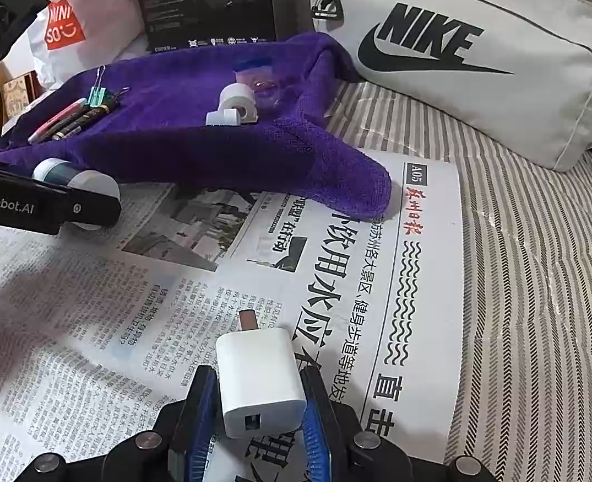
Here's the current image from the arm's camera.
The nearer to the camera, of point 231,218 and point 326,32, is point 231,218.
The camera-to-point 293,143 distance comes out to 17.4 cm.
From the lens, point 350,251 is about 16.4 cm away.
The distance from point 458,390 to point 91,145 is 25.2 cm.
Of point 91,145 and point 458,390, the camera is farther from point 91,145.
